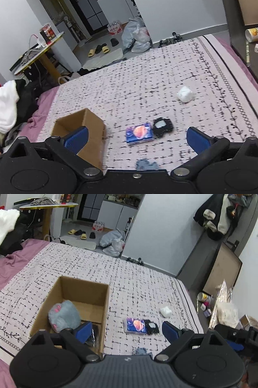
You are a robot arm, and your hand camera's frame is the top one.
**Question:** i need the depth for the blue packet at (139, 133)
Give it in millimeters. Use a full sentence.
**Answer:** In this image, the depth of the blue packet at (139, 133) is roughly 396 millimeters.

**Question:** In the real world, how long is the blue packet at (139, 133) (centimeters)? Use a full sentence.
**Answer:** The actual length of the blue packet at (139, 133) is close to 7.3 centimeters.

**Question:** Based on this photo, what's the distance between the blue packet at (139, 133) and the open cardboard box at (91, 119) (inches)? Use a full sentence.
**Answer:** The distance from the blue packet at (139, 133) to the open cardboard box at (91, 119) is 5.4 inches.

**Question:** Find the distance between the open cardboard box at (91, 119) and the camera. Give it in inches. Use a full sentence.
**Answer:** Seen from the camera, the open cardboard box at (91, 119) lies at a depth of 15.9 inches.

